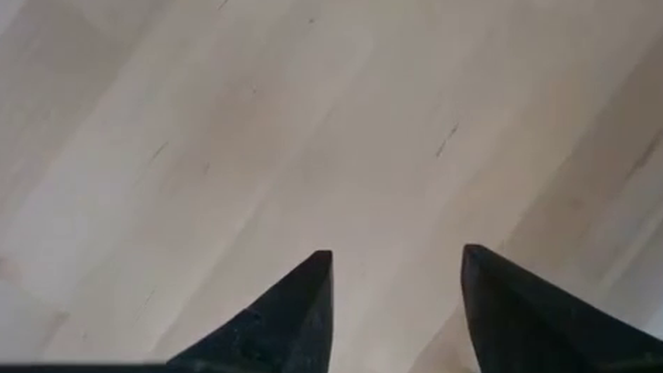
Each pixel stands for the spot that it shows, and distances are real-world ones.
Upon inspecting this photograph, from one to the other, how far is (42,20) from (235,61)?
0.09 metres

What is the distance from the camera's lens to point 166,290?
0.800 feet

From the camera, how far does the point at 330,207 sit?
0.842ft

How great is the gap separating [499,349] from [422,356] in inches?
8.57

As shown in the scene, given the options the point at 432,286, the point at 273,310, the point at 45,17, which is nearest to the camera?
the point at 273,310

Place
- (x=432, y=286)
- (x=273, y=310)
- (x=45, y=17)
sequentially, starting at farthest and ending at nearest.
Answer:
(x=432, y=286) > (x=45, y=17) > (x=273, y=310)

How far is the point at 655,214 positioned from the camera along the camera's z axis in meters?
0.31

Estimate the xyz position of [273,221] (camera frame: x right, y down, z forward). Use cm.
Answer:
(-3.1, 1.9, 25.1)

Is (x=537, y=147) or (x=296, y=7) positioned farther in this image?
(x=537, y=147)

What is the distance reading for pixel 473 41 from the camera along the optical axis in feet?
0.85

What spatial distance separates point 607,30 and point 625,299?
0.604 feet

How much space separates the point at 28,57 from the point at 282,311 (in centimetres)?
20.9

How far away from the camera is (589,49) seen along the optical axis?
27.7 centimetres

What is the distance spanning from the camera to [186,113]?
23.3cm

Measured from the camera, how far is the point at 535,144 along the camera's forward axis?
0.915ft

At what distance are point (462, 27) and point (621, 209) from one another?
0.546 ft

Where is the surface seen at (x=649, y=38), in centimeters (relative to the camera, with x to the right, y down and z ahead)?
(20.3, -9.4, 28.4)

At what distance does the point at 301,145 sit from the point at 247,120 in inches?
1.25

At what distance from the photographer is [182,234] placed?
0.24 metres

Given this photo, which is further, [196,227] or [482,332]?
[196,227]

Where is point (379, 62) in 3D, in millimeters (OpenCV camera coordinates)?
(26, -68, 250)

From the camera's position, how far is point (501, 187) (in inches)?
10.97

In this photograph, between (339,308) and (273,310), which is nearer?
(273,310)
